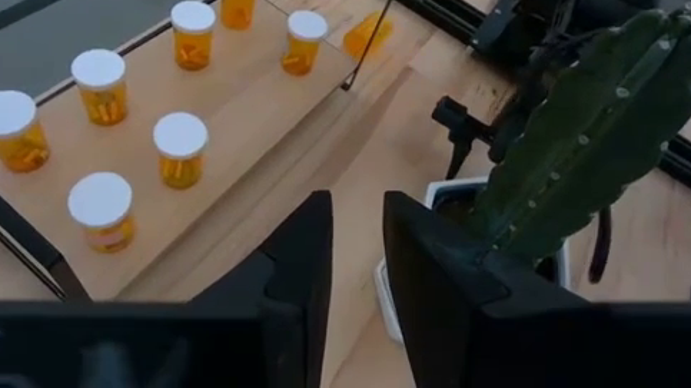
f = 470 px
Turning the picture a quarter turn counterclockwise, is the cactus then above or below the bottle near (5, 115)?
above
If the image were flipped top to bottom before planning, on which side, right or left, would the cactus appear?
right
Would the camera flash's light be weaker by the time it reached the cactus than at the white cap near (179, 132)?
no
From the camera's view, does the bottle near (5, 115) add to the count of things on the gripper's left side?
yes
